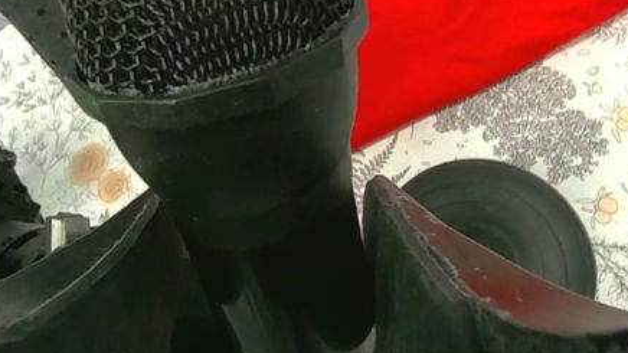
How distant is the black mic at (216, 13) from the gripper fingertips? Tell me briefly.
Approximately 72 mm.
